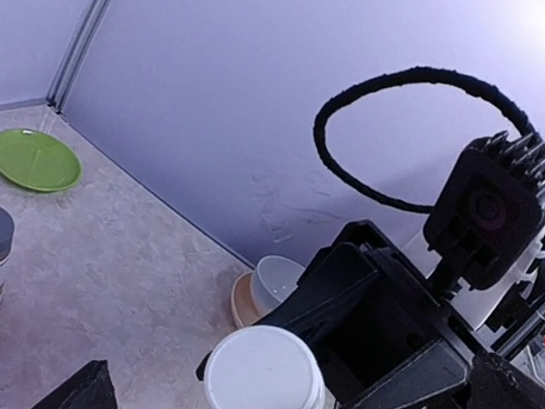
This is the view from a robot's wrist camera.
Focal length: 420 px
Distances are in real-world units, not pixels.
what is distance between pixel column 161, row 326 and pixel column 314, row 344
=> ~34.6 cm
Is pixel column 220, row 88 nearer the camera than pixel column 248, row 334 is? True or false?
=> False
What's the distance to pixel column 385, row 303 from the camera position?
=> ~16.9 cm
